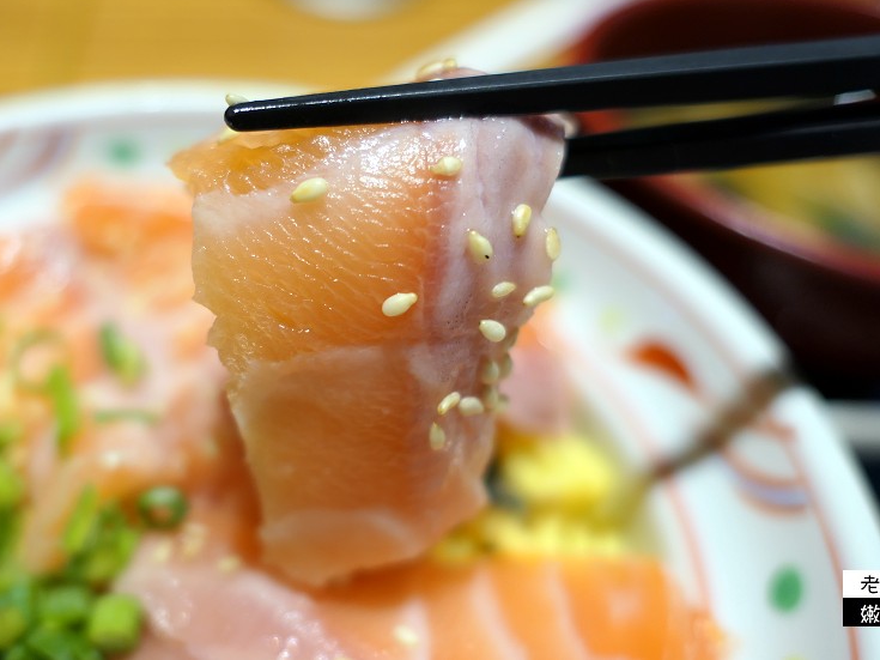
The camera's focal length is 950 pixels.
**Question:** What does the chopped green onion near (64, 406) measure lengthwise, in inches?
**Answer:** Maybe 0.4 inches.

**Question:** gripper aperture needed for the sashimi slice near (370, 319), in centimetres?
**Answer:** roughly 2.9 centimetres

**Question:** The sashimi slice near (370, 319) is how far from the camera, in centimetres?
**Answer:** Maybe 8.5 centimetres.

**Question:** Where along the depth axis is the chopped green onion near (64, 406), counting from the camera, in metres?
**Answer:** About 0.116 metres from the camera.

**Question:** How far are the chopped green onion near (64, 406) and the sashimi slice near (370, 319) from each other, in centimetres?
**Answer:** Just about 5.0 centimetres.

